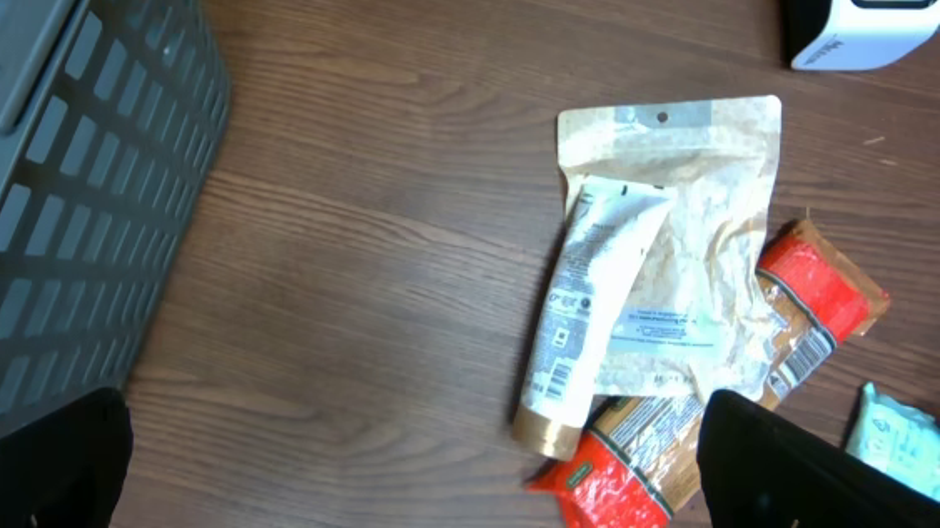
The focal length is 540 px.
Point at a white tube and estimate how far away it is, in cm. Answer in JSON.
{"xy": [623, 208], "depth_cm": 40.9}
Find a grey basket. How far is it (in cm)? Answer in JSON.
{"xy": [50, 84], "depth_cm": 18.6}
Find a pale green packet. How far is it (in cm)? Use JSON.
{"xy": [894, 443], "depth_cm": 42.1}
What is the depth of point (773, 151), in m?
0.392
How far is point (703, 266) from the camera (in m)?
0.392
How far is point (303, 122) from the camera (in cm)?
45.3
